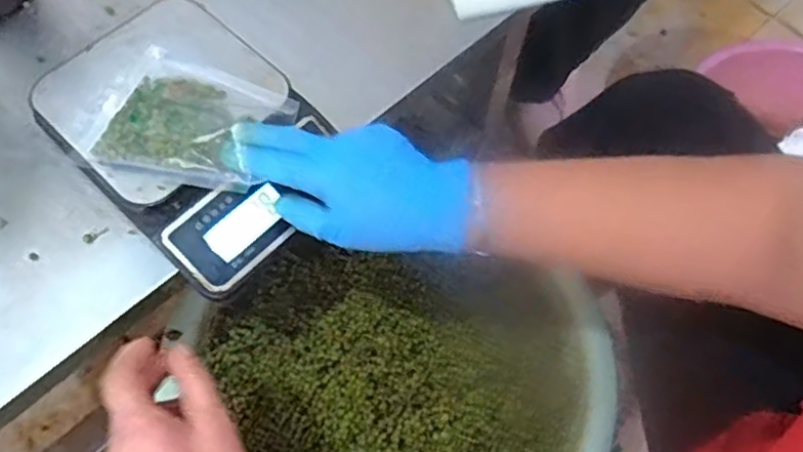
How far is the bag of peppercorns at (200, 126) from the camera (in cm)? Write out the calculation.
Edges: (100, 125), (247, 181)
Actual size ≈ 10.7 cm
Size in the image = √((247 - 100)² + (181 - 125)²) = 157 px
Focal length ≈ 650 px
Depth = focal length · actual size / size in the image = 650 · 10.7 / 157 = 44.3 cm
